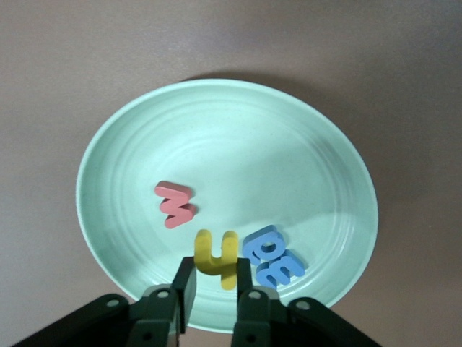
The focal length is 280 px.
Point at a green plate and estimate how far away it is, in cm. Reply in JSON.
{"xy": [262, 160], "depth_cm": 18.5}
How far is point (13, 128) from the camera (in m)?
0.200
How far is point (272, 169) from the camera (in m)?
0.187
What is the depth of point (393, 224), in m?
0.200
